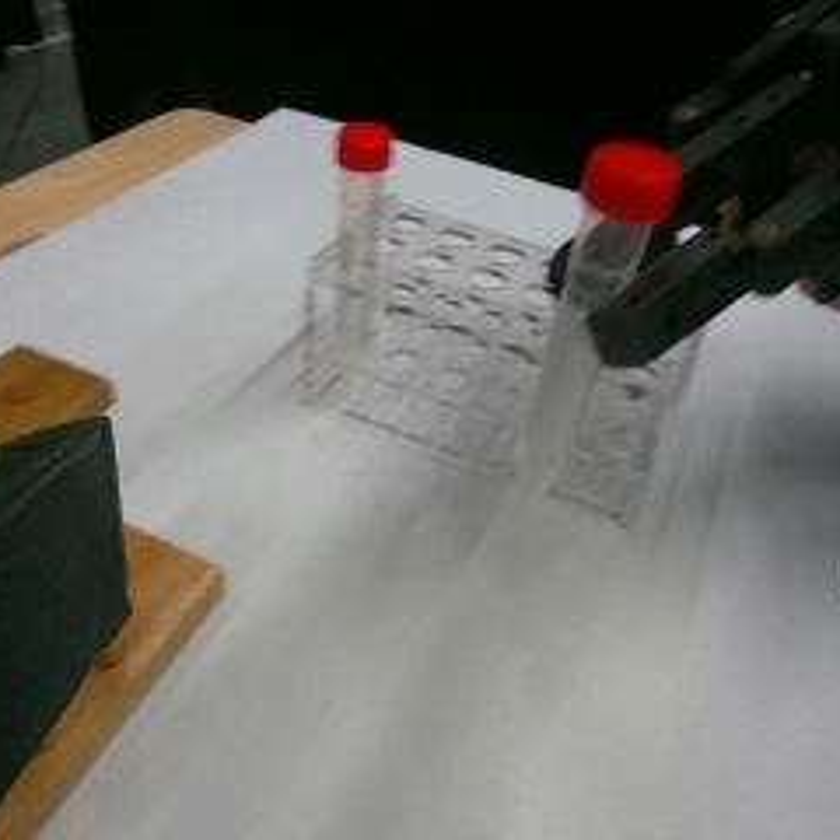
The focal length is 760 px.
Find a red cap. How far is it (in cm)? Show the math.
Position in the image: (635, 169)
Endpoints: (590, 166), (677, 195)
Size in pixels = sqrt((677 - 590)^2 + (195 - 166)^2) = 92 px
True size ≈ 2.1 cm
Distance from the camera = focal length * true size / size in pixels = 760 * 2.1 / 92 = 17.3 cm
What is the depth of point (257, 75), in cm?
134.7
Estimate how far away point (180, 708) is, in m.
0.24
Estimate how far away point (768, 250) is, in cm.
18.3
